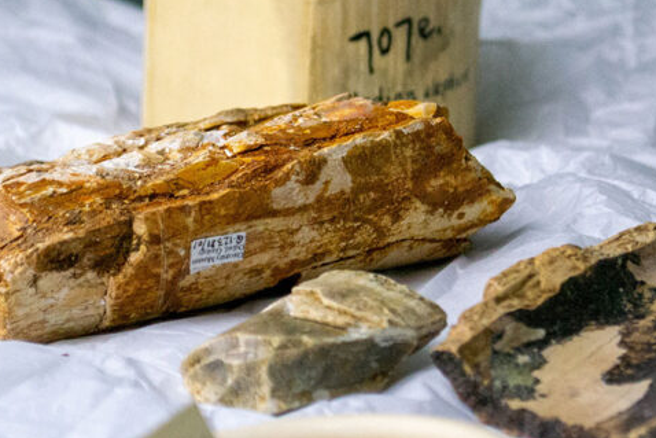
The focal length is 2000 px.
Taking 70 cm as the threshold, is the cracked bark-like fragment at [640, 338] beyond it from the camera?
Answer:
No
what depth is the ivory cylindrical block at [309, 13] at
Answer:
56.3 cm
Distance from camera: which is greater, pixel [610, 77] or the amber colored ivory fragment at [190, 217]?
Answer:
Pixel [610, 77]
